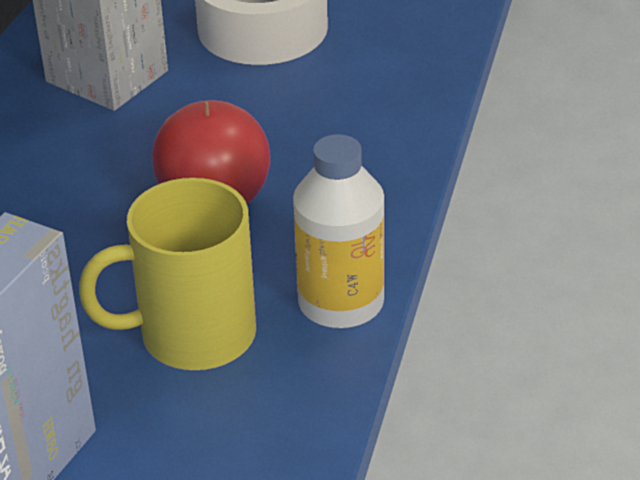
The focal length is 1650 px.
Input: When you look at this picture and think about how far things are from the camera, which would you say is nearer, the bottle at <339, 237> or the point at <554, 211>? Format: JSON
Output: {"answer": "bottle at <339, 237>"}
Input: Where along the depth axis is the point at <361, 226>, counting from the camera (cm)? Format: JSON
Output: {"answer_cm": 104.7}
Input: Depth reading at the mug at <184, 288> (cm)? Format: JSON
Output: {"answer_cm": 102.6}
